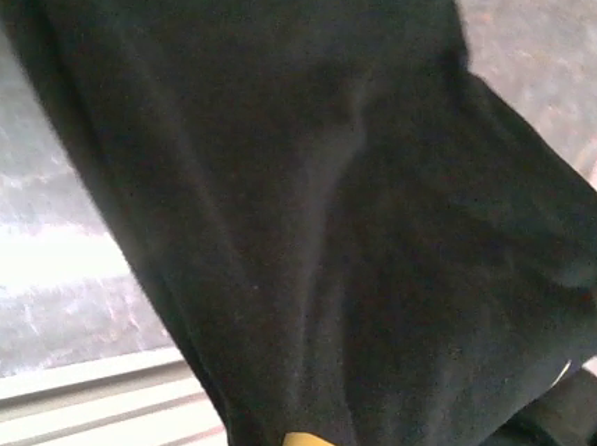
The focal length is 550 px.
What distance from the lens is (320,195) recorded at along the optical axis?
227 millimetres

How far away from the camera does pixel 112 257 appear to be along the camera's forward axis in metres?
0.24

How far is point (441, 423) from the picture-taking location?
7.27 inches

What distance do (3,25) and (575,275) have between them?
0.24 metres

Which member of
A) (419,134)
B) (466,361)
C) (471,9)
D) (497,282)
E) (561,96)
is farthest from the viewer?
(561,96)

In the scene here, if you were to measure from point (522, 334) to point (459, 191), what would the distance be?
0.239 feet

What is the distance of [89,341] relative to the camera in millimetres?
249

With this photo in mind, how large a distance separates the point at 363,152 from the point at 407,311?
8.6 centimetres

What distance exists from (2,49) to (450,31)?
236 millimetres

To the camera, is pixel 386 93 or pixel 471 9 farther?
pixel 471 9

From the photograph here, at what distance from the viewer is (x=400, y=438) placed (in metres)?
0.17

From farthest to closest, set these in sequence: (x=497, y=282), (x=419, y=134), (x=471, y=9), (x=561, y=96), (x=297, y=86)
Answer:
1. (x=561, y=96)
2. (x=471, y=9)
3. (x=419, y=134)
4. (x=297, y=86)
5. (x=497, y=282)

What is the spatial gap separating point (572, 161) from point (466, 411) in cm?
44.8

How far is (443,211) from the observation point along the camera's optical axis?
0.806 ft

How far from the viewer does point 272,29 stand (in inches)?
9.51

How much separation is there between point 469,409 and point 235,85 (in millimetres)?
153

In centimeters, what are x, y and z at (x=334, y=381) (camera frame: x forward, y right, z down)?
(17.4, 1.2, 5.1)

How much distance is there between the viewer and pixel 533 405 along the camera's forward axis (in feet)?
1.23

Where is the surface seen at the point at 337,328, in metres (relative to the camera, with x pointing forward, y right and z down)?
(0.192, 0.014, 0.037)

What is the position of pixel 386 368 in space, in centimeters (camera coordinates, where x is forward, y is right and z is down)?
(18.5, 3.0, 5.0)

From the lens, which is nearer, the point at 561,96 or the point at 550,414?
the point at 550,414

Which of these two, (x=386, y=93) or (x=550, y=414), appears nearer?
(x=386, y=93)

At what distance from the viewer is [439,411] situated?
184 mm
